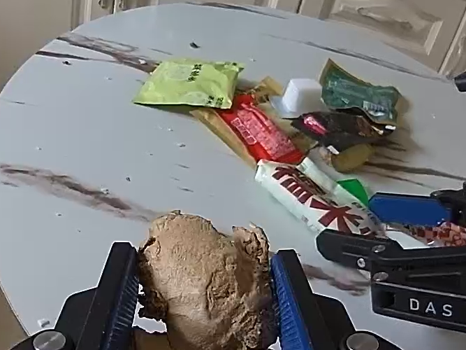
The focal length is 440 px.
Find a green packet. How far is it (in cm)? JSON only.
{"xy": [198, 83], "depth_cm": 44.0}
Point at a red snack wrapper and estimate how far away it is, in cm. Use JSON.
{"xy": [256, 130], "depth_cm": 39.2}
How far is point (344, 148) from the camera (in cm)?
41.9
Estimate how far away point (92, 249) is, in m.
0.301
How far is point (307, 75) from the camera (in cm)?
54.6
